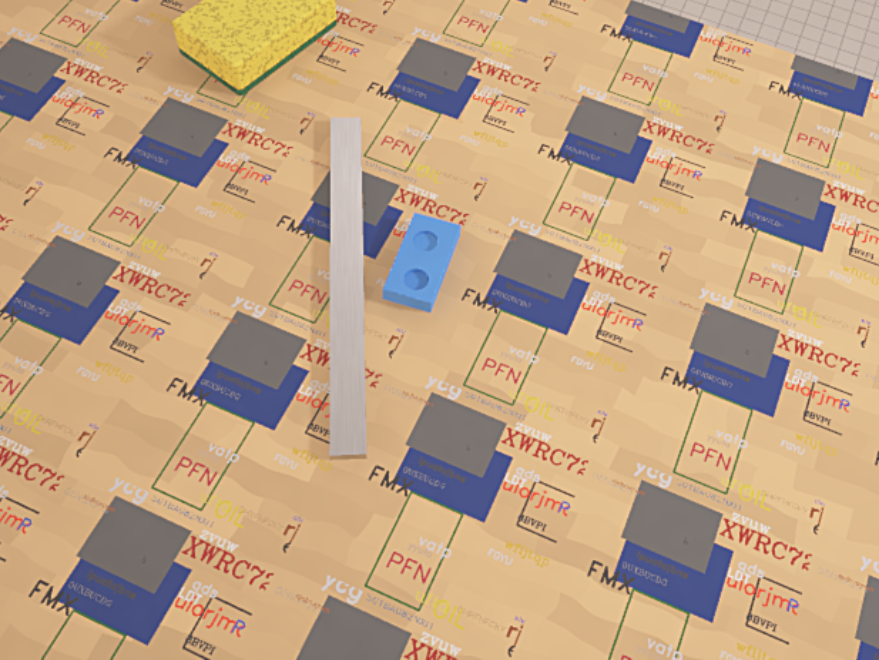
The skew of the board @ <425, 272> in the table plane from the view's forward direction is 14°.
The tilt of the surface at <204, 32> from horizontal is 1°.
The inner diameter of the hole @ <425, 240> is 1.8 centimetres.
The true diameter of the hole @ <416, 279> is 1.8 centimetres.
